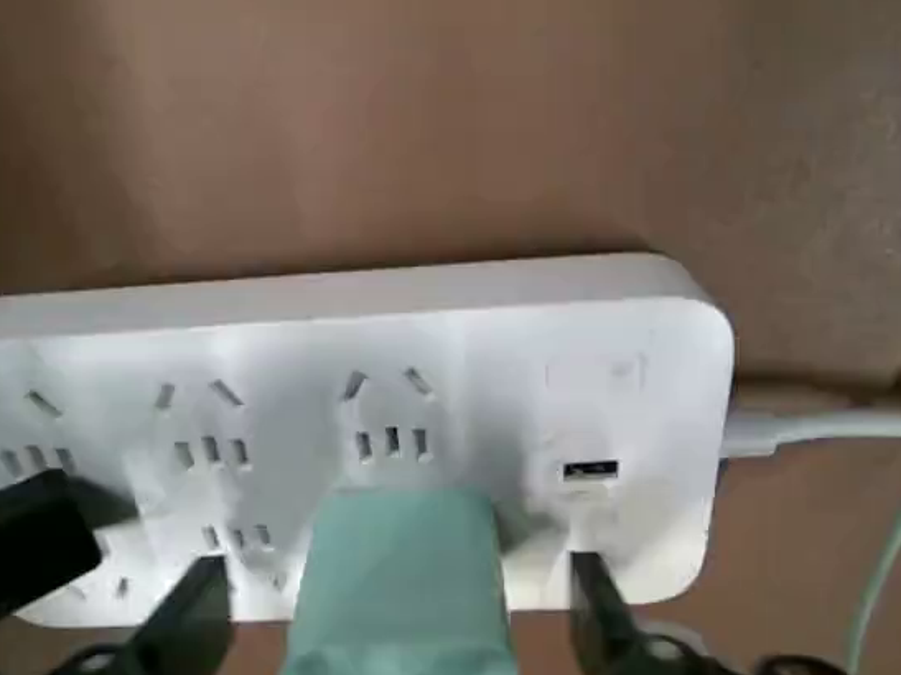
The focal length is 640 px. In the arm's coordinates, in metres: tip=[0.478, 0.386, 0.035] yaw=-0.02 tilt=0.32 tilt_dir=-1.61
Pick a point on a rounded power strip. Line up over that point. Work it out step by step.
Rounded power strip: pixel (322, 420)
Where the gripper would land: (411, 488)
Error right in the picture ~ -0.017 m
Error up in the picture ~ 0.042 m
Picture right, in the arm's axes = (cos(yaw), sin(yaw)) = (cos(-0.02), sin(-0.02)) = (1.000, -0.020)
Picture up, in the arm's axes = (-sin(yaw), cos(yaw)) = (0.020, 1.000)
Move = error right * picture right + error up * picture up = -0.017 * (1.000, -0.020) + 0.042 * (0.020, 1.000) = (-0.016, 0.042) m
New position = tip + move = (0.478, 0.386) + (-0.016, 0.042) = (0.462, 0.428) m
Distance to move = sqrt((-0.016)**2 + 0.042**2) = 0.045 m
Lined up to begin with (within 0.02 m)? 0.045 >= 0.02, so no
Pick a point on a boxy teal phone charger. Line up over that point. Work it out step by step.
Boxy teal phone charger: pixel (396, 609)
Where the gripper would land: (411, 488)
Error right in the picture ~ 0.001 m
Error up in the picture ~ 0.022 m (measured parallel to the ground, though from here the point appears below the landing spot)
Picture right, in the arm's axes = (cos(yaw), sin(yaw)) = (cos(-0.02), sin(-0.02)) = (1.000, -0.020)
Picture up, in the arm's axes = (-sin(yaw), cos(yaw)) = (0.020, 1.000)
Move = error right * picture right + error up * picture up = 0.001 * (1.000, -0.020) + 0.022 * (0.020, 1.000) = (0.001, 0.022) m
New position = tip + move = (0.478, 0.386) + (0.001, 0.022) = (0.479, 0.408) m
Distance to move = sqrt(0.001**2 + 0.022**2) = 0.022 m
Lined up to begin with (within 0.02 m)? 0.022 >= 0.02, so no
